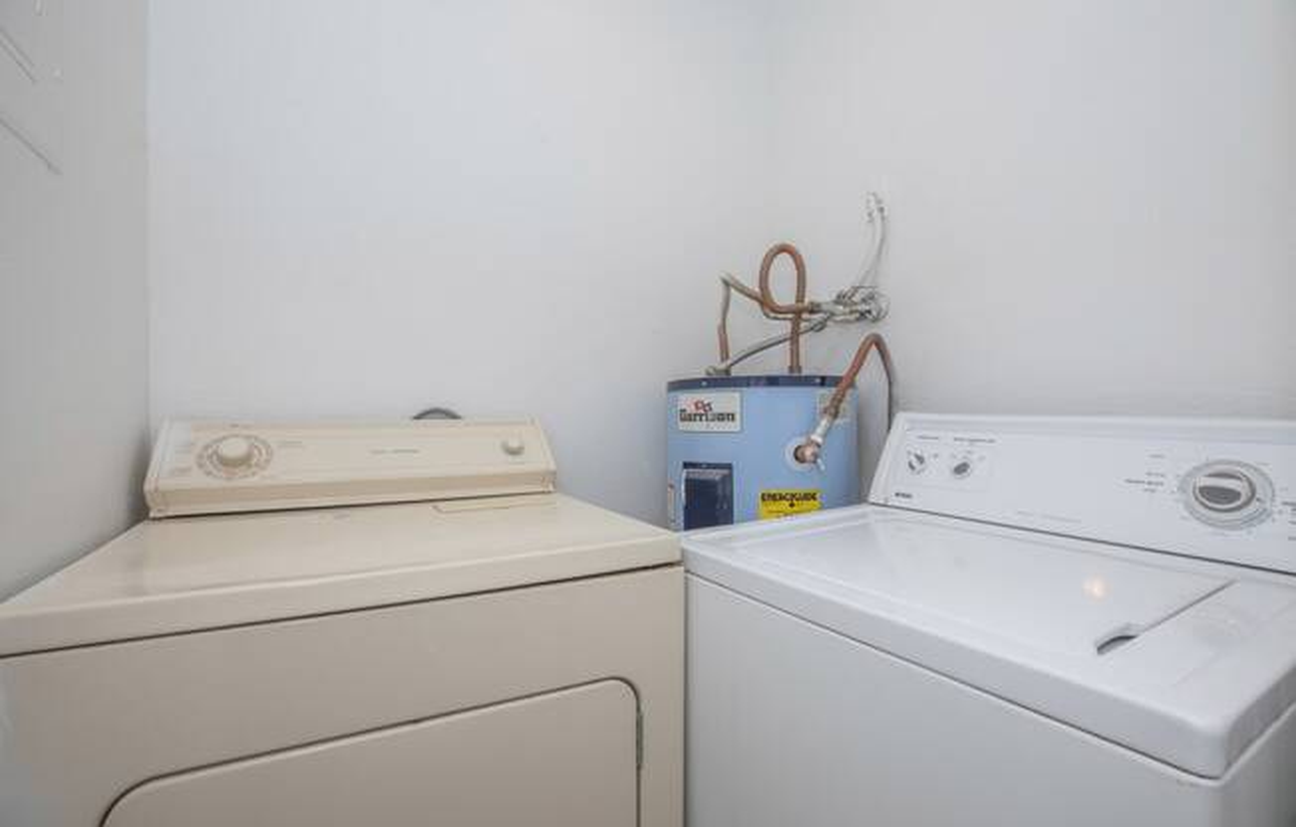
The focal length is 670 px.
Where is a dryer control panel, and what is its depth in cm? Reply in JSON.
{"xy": [340, 464], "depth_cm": 114.4}
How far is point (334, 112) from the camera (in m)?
1.273
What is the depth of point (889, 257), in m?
1.443
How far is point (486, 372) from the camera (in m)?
1.414
